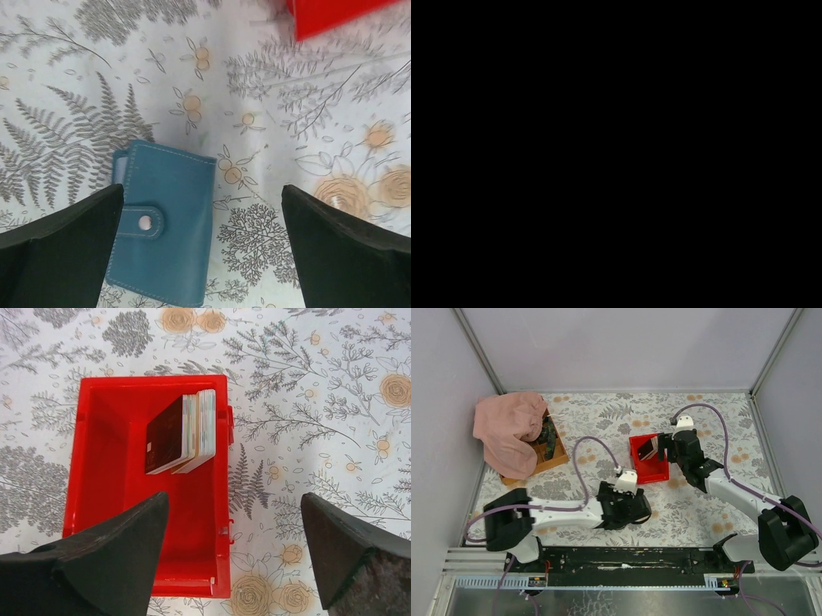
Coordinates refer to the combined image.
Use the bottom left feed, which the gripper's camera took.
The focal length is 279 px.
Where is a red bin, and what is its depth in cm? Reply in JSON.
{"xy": [114, 475], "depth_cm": 26.0}
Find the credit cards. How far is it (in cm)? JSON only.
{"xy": [182, 432], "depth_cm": 22.1}
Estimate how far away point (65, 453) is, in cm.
29.2
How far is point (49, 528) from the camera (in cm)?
27.6
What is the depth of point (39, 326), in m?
0.326
